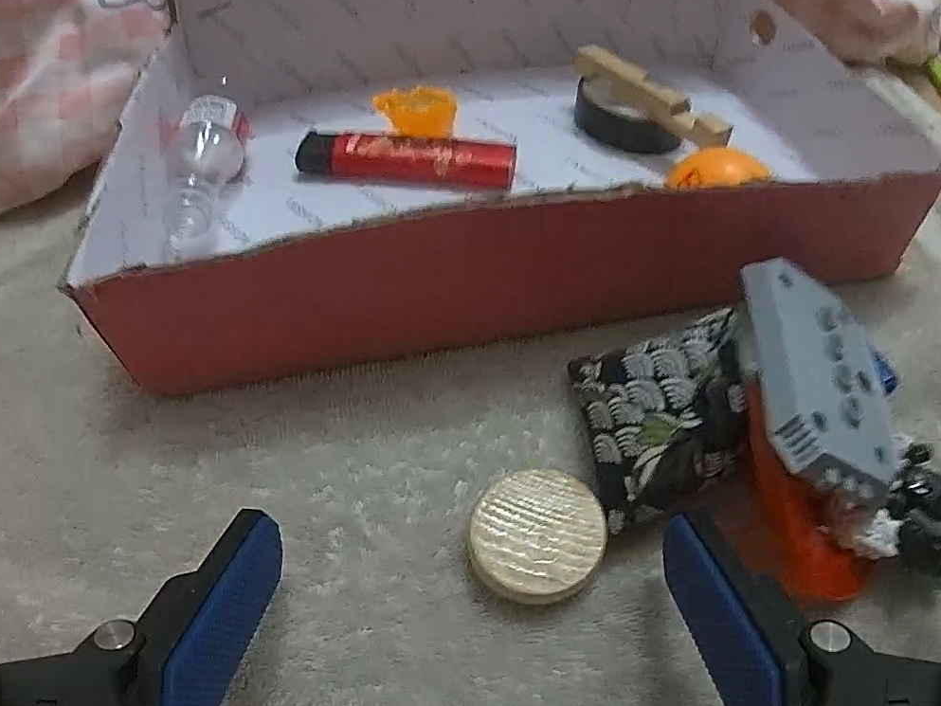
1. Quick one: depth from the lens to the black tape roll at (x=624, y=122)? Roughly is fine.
209 mm
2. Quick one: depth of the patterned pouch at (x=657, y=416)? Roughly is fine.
122 mm
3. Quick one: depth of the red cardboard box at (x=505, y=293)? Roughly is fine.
149 mm
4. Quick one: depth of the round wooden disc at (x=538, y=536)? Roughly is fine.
123 mm
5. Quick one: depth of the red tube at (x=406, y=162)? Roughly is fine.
199 mm
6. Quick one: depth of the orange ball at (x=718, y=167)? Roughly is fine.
159 mm
